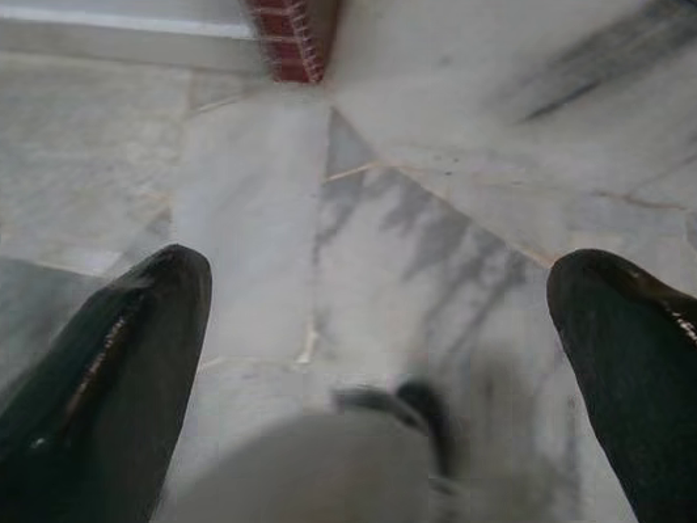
- The surface at (x=156, y=333) is how far from the camera, in centimeters? Format: JSON
- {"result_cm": 7.3}
- The surface at (x=410, y=152) is how far from the camera, in centimeters? Format: JSON
- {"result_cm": 70.2}
- The surface at (x=556, y=473) is how far from the camera, in centimeters? Format: JSON
- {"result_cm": 59.3}
- The surface at (x=224, y=241) is how far from the camera, in centimeters? Format: JSON
- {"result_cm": 70.6}
- The surface at (x=98, y=320) is how far from the camera, in centimeters? Format: JSON
- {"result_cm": 6.9}
